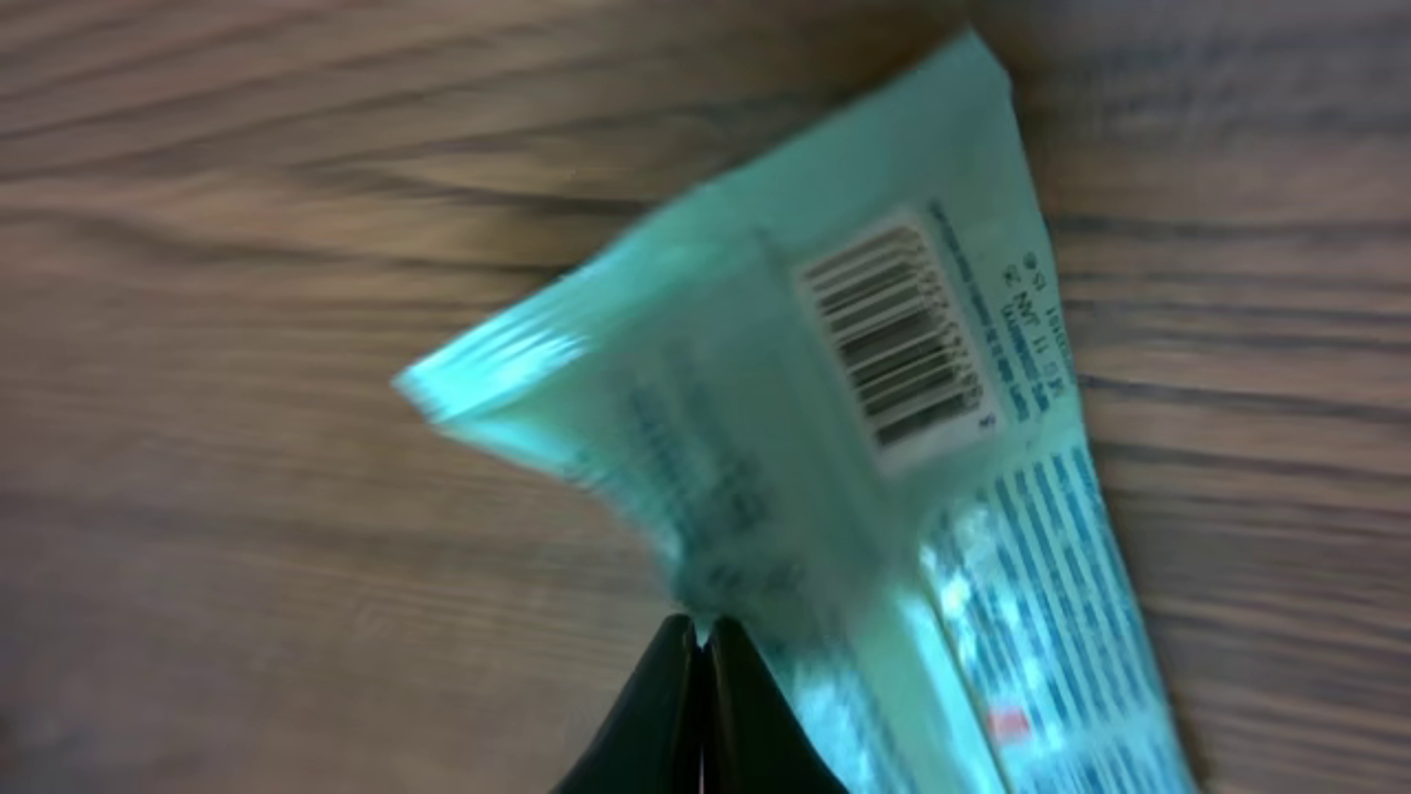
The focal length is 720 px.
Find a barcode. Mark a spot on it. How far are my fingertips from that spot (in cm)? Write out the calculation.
Where the fingertips would meet: pixel (697, 656), depth ≈ 9.5 cm
Barcode: pixel (878, 294), depth ≈ 9.2 cm
Ahead = object depth − fingertip depth = 9.2 − 9.5 = -0.3 cm
Right of the fingertips ≈ 2.3 cm
Down from the fingertips ≈ -4.8 cm
Distance = √(ahead² + right² + down²) = √((-0.3)² + 2.3² + (-4.8)²) = 5.3 cm
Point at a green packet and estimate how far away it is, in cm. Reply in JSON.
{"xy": [790, 378], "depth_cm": 9.6}
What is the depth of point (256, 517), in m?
0.156
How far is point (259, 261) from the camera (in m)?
0.127
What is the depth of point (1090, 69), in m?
0.084
